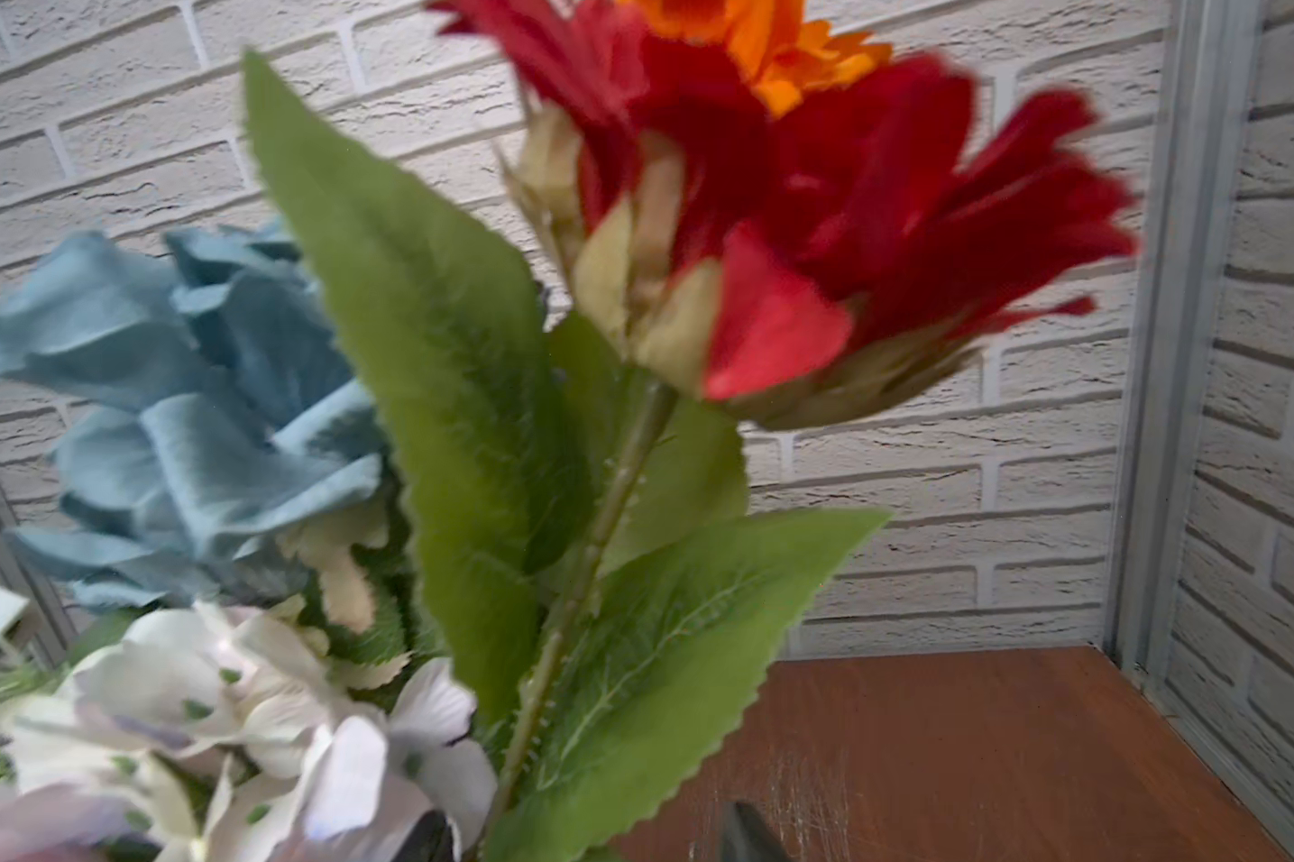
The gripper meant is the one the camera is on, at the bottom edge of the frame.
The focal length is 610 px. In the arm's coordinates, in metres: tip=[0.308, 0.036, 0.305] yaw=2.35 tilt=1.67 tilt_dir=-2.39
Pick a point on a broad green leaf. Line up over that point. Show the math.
Broad green leaf: at (329, 184)
Going straight down, the gripper lands at: (578, 839)
Error right in the picture: about -0.013 m
Error up in the picture: about 0.018 m
Picture right, in the arm's axes = (cos(yaw), sin(yaw)) = (cos(2.35), sin(2.35)) = (-0.703, 0.711)
Picture up, in the arm's axes = (-sin(yaw), cos(yaw)) = (-0.711, -0.703)
Move = error right * picture right + error up * picture up = -0.013 * (-0.703, 0.711) + 0.018 * (-0.711, -0.703) = (-0.004, -0.022) m
Goal = tip + move = (0.308, 0.036) + (-0.004, -0.022) = (0.304, 0.014) m
Distance to move = sqrt((-0.004)^2 + (-0.022)^2) = 0.022 m
Lined up before moving (within 0.02 m)? 0.022 >= 0.02, so no
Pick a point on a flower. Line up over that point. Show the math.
Flower: at (227, 444)
Going straight down, the gripper lands at: (578, 839)
Error right in the picture: about -0.046 m
Error up in the picture: about 0.027 m
Picture right, in the arm's axes = (cos(yaw), sin(yaw)) = (cos(2.35), sin(2.35)) = (-0.703, 0.711)
Picture up, in the arm's axes = (-sin(yaw), cos(yaw)) = (-0.711, -0.703)
Move = error right * picture right + error up * picture up = -0.046 * (-0.703, 0.711) + 0.027 * (-0.711, -0.703) = (0.013, -0.052) m
Goal = tip + move = (0.308, 0.036) + (0.013, -0.052) = (0.321, -0.016) m
Distance to move = sqrt(0.013^2 + (-0.052)^2) = 0.054 m
Lined up before moving (within 0.02 m)? 0.054 >= 0.02, so no
